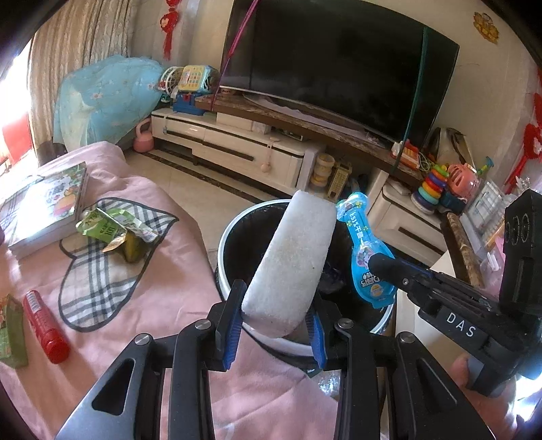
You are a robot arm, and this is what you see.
Query: How far does the camera sit from the spot at pixel x=171, y=104?
Result: The spot at pixel x=171, y=104 sits about 1.18 m away.
Query: Let me know the depth of the spot at pixel x=167, y=190.
Result: It's 1.04 m away.
Query: Compare the depth of the spot at pixel x=433, y=232 and the spot at pixel x=232, y=341; which is closer to the camera?
Result: The spot at pixel x=232, y=341, I think.
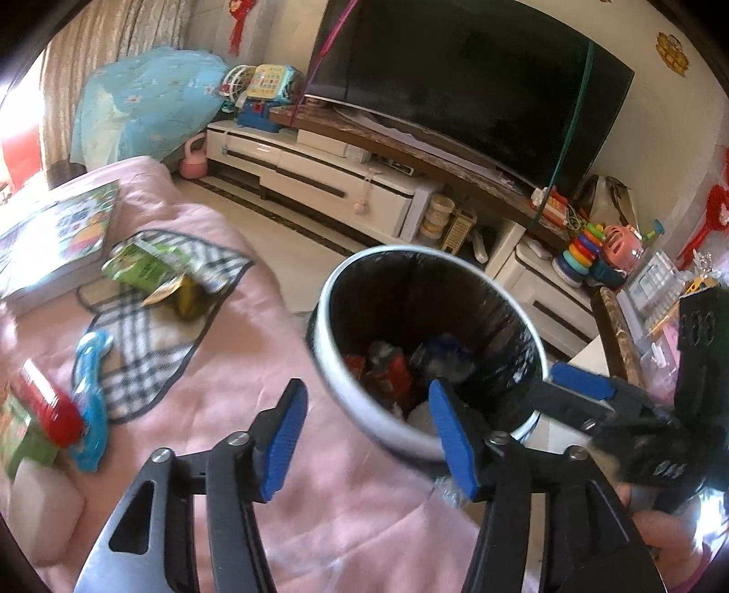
Query: How far does the camera sit from the spot at pixel x=490, y=300?
Result: The spot at pixel x=490, y=300 sits about 0.25 m away.
Query: Let me know the depth of the spot at pixel x=308, y=171.
Result: It's 0.99 m away.
Query: Compare the depth of the spot at pixel x=356, y=212 and the spot at pixel x=410, y=284; which is closer to the camera?
Result: The spot at pixel x=410, y=284, I think.
